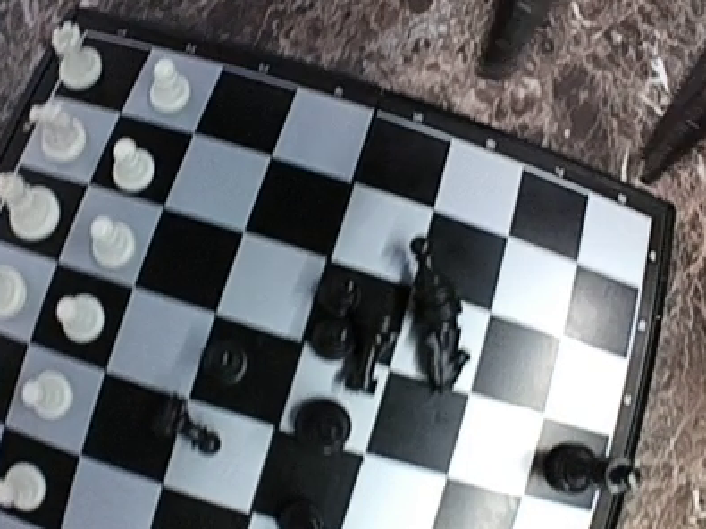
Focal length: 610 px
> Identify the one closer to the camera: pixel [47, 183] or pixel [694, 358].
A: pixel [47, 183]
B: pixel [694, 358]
A
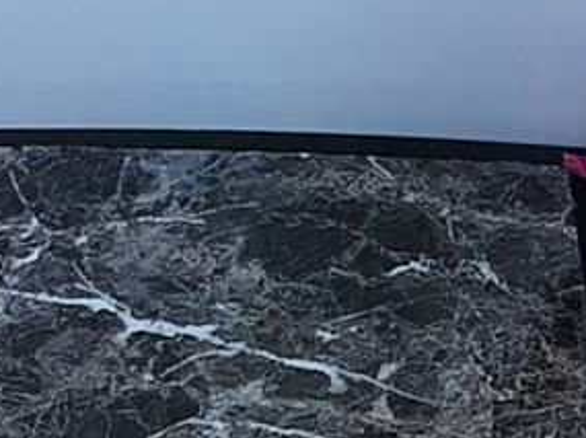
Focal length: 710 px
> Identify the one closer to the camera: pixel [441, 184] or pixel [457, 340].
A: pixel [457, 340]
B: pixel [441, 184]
A
